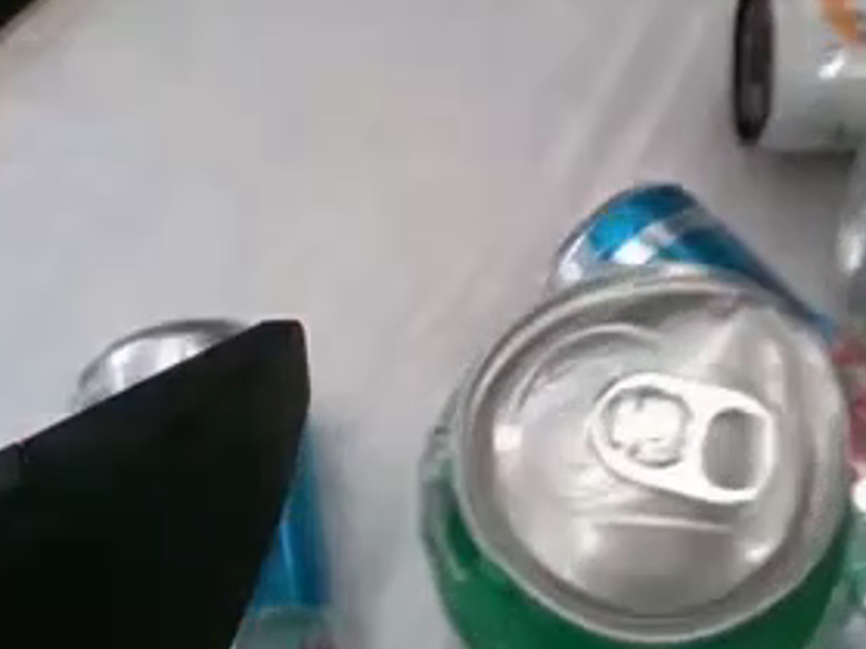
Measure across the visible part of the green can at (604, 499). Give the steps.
Physical size ≈ 5.8 cm
Endpoints: (425, 516), (845, 478)
Size in pixels = √((845 - 425)² + (516 - 478)²) = 422 px
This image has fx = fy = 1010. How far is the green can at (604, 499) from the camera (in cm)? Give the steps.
Depth = focal length × physical size / size in pixels = 1010 × 5.8 / 422 = 13.9 cm
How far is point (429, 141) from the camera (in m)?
0.323
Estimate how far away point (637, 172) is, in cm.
31.7
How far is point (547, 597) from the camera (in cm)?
12.2
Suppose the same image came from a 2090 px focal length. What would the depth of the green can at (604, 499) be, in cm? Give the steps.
Depth = focal length × physical size / size in pixels = 2090 × 5.8 / 422 = 28.7 cm
